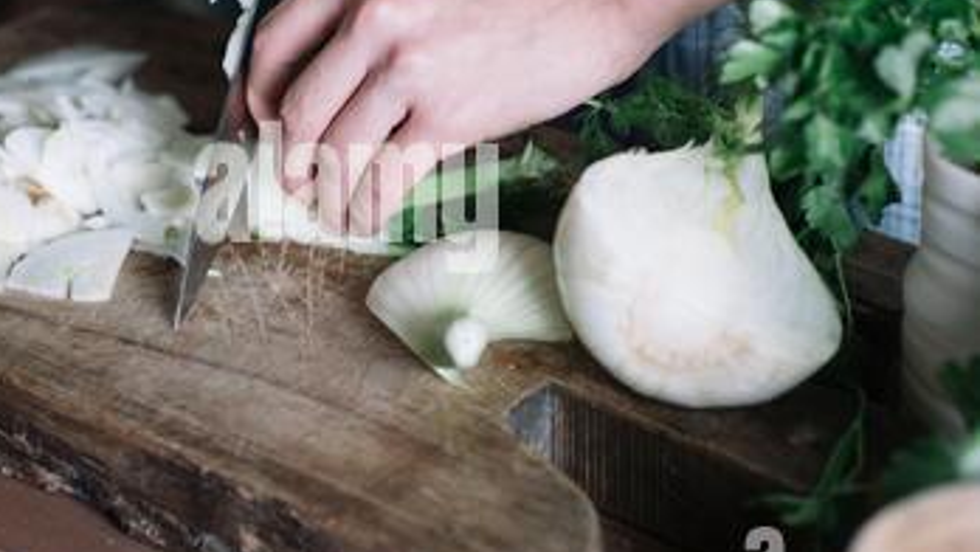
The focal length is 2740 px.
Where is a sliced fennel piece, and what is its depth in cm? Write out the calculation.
Pixel: (691, 280)
Edge pixels: (575, 187), (809, 375)
Apparent size = √((809 - 575)² + (375 - 187)²) = 300 px
Real size ≈ 11.0 cm
Depth = focal length × real size / apparent size = 2740 × 11.0 / 300 = 100.5 cm
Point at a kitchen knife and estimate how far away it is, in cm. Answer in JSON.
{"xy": [237, 122], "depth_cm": 114.0}
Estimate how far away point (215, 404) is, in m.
1.026
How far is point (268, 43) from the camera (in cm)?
110.2
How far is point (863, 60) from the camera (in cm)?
94.1
